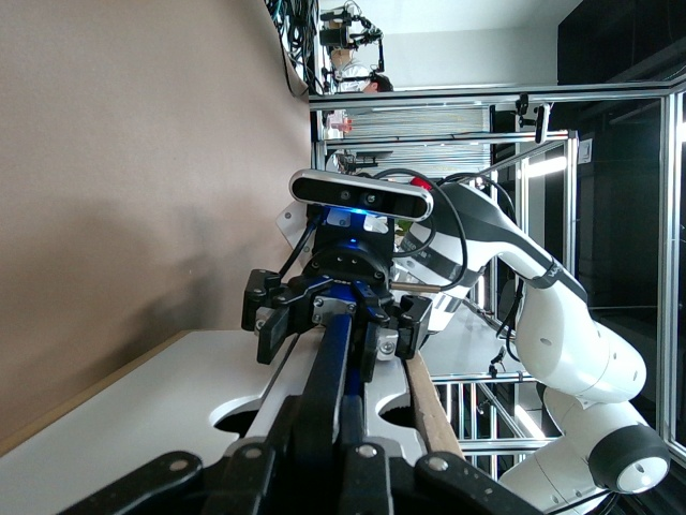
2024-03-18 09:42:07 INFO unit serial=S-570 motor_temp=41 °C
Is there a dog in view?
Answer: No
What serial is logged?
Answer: The logged serial is S-570.
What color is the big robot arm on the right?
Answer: White and dark grey
what is distance of the bar at pixel (x=327, y=365) to the camera
Report lengths in mm.
Answer: 156
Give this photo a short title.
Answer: Robot Arm and Camera in a Lab
